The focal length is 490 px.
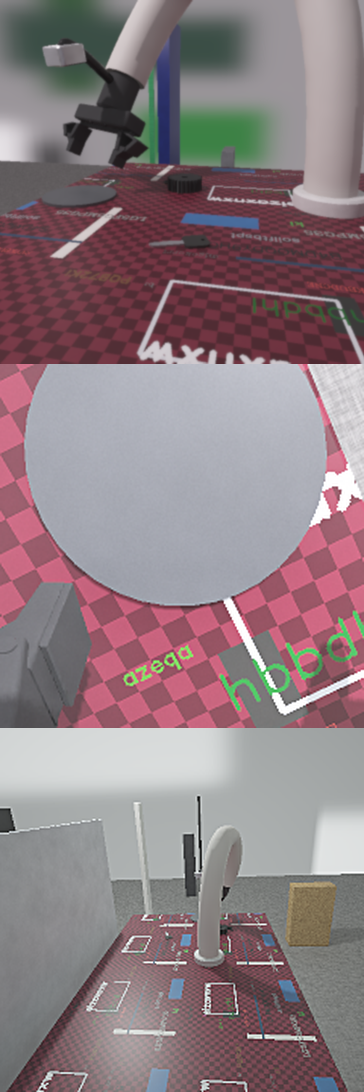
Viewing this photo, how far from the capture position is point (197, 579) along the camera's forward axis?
0.174m

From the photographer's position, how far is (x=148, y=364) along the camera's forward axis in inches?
6.42

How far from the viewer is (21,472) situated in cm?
17.4

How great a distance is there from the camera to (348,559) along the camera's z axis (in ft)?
0.572

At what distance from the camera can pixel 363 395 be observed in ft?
3.440

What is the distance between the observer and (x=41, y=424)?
168mm

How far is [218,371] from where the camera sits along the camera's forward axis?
0.533 ft

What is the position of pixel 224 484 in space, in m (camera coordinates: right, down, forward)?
(0.015, -0.021, 0.168)

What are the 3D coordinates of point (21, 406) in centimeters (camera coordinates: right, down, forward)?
(-5.1, -4.5, 17.1)

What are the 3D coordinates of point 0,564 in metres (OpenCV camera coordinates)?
(-0.062, 0.007, 0.180)

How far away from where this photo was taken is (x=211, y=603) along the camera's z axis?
0.587ft

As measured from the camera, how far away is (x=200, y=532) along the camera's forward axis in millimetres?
171
